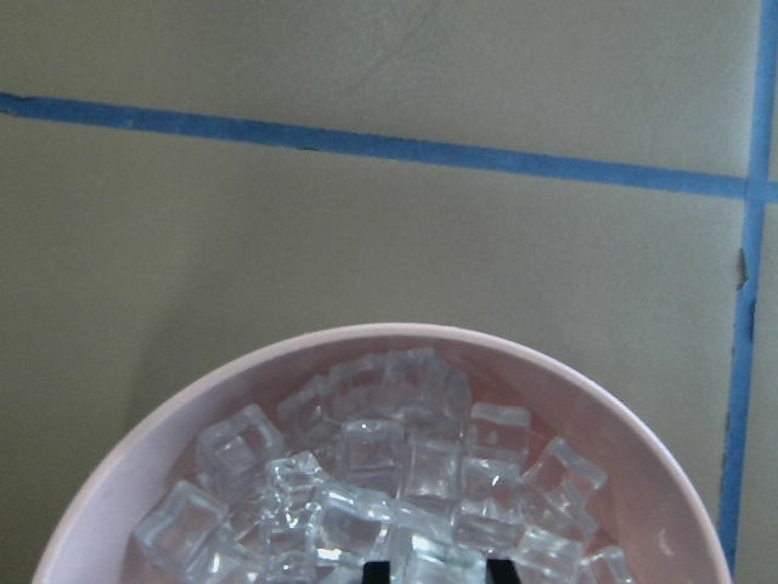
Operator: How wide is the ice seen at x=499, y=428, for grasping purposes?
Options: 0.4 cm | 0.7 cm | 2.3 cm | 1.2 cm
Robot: 2.3 cm
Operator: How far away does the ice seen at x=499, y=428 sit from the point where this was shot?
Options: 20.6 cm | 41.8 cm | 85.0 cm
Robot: 20.6 cm
